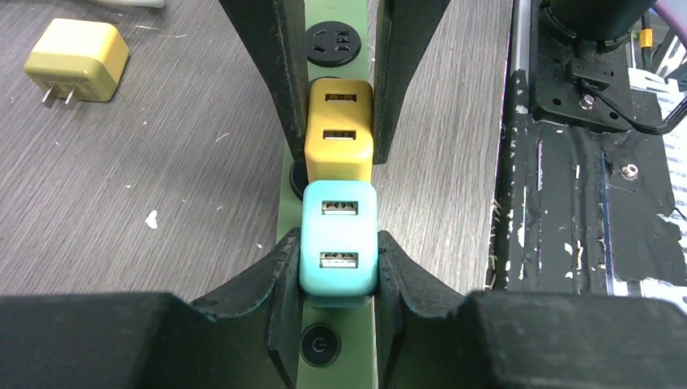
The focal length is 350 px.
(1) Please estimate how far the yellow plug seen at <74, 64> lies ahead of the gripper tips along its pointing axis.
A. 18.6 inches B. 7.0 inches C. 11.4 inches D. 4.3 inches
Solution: D
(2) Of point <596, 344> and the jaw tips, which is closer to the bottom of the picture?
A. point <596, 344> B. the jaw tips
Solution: A
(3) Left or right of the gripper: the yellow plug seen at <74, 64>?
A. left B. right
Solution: A
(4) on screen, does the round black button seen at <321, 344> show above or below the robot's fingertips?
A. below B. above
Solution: A
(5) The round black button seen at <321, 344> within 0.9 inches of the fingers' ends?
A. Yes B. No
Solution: B
